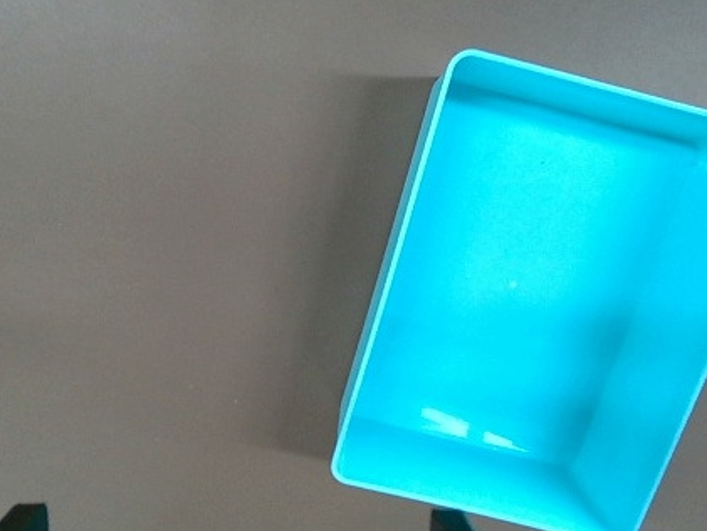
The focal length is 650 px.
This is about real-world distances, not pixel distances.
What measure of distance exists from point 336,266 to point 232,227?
93mm

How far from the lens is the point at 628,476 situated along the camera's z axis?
1.650 ft

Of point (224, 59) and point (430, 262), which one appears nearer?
point (224, 59)

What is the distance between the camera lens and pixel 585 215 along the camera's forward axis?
0.551m

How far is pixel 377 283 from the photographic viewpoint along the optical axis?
1.755 ft

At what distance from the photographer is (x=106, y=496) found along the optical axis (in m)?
0.587

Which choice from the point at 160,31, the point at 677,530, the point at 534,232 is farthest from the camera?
the point at 677,530

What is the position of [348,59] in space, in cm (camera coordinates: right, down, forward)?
(-0.5, -16.1, 51.5)

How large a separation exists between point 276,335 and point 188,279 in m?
0.089

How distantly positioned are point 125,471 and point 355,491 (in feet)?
0.707

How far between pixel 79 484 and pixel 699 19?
0.654 m

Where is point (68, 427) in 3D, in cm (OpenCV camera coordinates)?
(-26.3, 14.9, 57.0)

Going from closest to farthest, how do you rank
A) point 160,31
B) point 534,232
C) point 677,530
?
point 160,31, point 534,232, point 677,530

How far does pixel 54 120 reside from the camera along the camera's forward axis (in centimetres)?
51.1

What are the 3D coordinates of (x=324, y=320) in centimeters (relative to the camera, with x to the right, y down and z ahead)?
(-2.5, 4.7, 56.1)

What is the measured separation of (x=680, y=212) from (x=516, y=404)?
0.674ft

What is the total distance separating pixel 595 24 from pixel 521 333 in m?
0.251

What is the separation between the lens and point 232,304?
553 millimetres

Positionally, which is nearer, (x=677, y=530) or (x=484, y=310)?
(x=484, y=310)

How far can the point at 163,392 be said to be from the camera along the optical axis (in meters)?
0.568

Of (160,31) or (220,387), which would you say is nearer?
(160,31)

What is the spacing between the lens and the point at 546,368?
22.77 inches

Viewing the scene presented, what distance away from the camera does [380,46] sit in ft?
1.688
